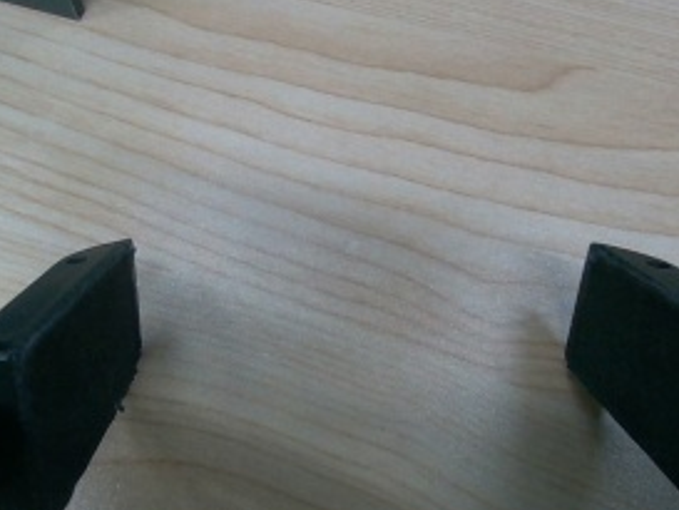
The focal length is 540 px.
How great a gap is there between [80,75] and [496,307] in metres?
0.11

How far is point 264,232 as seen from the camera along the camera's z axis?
0.11 m

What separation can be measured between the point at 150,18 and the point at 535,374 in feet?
0.42

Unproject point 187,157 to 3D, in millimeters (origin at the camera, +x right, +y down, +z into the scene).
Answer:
(-35, -22, 121)

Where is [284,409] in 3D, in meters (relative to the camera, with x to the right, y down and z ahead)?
(-0.010, 0.028, 0.097)

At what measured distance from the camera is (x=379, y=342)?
0.10m

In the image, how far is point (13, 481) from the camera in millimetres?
59

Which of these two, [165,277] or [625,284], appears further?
[165,277]

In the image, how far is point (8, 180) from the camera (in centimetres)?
11.6

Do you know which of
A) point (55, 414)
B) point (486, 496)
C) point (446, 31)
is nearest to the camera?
point (55, 414)

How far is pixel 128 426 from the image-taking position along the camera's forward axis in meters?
0.09

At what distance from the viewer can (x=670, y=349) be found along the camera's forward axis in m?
0.07

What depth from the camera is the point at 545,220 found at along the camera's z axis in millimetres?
119

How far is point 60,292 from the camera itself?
0.07 meters

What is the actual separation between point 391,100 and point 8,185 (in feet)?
0.30

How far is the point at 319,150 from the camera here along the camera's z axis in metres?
0.12

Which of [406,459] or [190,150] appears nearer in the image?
[406,459]

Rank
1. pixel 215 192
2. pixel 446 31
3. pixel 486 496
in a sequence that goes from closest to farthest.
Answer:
pixel 486 496, pixel 215 192, pixel 446 31

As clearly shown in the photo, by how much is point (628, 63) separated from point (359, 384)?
0.11 m

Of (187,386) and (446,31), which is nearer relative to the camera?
(187,386)

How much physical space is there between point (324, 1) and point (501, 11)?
4.8cm

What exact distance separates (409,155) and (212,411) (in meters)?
0.07

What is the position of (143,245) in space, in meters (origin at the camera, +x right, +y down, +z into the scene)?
(-0.041, -0.002, 0.110)
